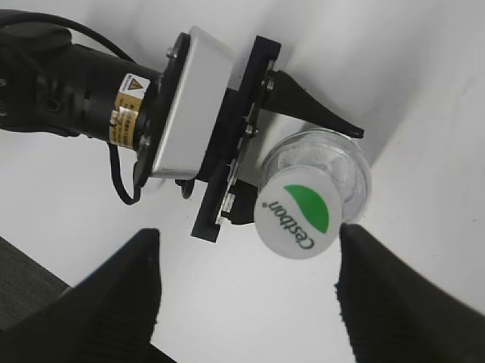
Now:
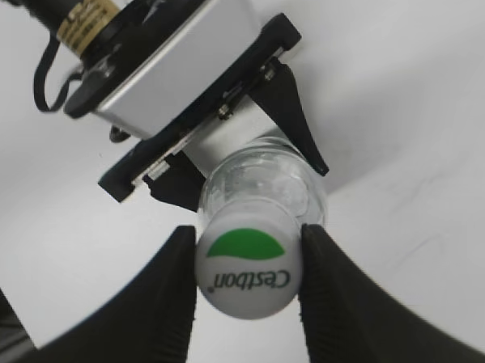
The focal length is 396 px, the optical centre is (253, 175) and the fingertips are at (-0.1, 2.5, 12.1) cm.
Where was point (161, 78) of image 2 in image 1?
[183, 126]
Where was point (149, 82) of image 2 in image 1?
[176, 134]
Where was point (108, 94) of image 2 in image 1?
[155, 156]
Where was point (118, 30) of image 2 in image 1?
[146, 114]
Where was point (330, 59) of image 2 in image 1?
[319, 45]
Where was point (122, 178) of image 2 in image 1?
[205, 221]
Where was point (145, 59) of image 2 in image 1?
[166, 120]
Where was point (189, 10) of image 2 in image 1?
[179, 71]
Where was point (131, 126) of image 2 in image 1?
[181, 171]
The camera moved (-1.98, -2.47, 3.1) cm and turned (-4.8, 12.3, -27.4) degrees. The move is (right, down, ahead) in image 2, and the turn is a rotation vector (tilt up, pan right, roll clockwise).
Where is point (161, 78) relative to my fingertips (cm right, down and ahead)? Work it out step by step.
Match in image 1: (183, 126)
Lens distortion: small
Corrected for the turn = (183, 126) rotated by (4.8, -12.3, 27.4) degrees = (134, 39)
Shift in y = 39 - 78 = -39 px
Pixels from centre = 39 - 175 = -136 px
Depth = (focal length * move down - pixels from centre * move ahead) / shift = (396 * (-2.47) - (-136) * 3.1) / (-39) = (-978.12 - (-421.6)) / (-39) = -556.52 / (-39) = 14.3 cm
Right of the camera = (x - centre x) * depth / focal length = (161 - 253) * 14.3 / 396 = -3.3 cm
Down from the camera = (y - centre y) * depth / focal length = (78 - 175) * 14.3 / 396 = -3.5 cm
From the fingertips = (right, down, depth) - fingertips = (-3.3, -3.5, 14.3) - (-0.1, 2.5, 12.1) = (-3.2, -6.0, 2.2) cm
Between the fingers? no
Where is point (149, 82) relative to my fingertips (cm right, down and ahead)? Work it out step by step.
Match in image 1: (176, 134)
Lens distortion: small
Corrected for the turn = (176, 134) rotated by (4.8, -12.3, 27.4) degrees = (123, 43)
Shift in y = 43 - 82 = -39 px
Pixels from centre = 43 - 175 = -132 px
Depth = (focal length * move down - pixels from centre * move ahead) / shift = (396 * (-2.47) - (-132) * 3.1) / (-39) = (-978.12 - (-409.2)) / (-39) = -568.92 / (-39) = 14.6 cm
Right of the camera = (x - centre x) * depth / focal length = (149 - 253) * 14.6 / 396 = -3.8 cm
Down from the camera = (y - centre y) * depth / focal length = (82 - 175) * 14.6 / 396 = -3.4 cm
From the fingertips = (right, down, depth) - fingertips = (-3.8, -3.4, 14.6) - (-0.1, 2.5, 12.1) = (-3.7, -5.9, 2.5) cm
Between the fingers? no
